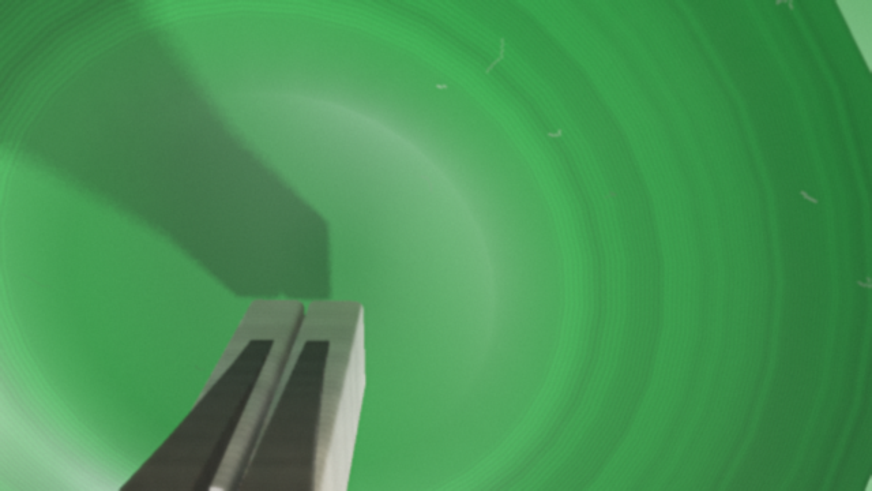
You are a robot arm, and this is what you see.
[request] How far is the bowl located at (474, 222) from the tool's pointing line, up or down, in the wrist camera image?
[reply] up: 1.5 cm
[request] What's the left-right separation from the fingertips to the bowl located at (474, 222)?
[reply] right: 2.6 cm
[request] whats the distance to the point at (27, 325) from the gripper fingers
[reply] about 5.7 cm
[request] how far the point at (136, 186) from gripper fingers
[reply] about 3.9 cm
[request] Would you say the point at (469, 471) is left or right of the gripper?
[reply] right
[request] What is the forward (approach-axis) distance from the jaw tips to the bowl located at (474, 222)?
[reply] about 1.4 cm
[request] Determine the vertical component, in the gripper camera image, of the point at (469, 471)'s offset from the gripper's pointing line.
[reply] down: 3.7 cm
